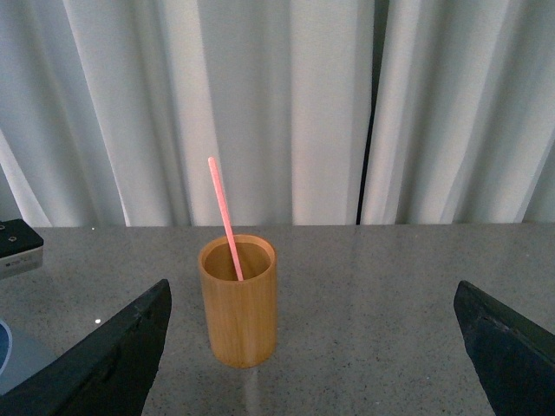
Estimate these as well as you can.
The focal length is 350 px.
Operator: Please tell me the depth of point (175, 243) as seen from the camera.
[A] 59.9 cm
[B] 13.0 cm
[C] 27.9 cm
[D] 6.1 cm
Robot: [A]
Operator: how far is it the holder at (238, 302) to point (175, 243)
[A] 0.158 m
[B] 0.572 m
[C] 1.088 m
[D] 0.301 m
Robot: [D]
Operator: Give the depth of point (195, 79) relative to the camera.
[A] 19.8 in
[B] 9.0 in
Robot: [A]
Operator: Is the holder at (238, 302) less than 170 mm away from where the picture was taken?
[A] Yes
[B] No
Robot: [B]
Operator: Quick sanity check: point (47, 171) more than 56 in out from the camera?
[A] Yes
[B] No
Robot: [B]
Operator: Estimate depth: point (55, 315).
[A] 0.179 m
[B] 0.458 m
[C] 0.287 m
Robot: [B]
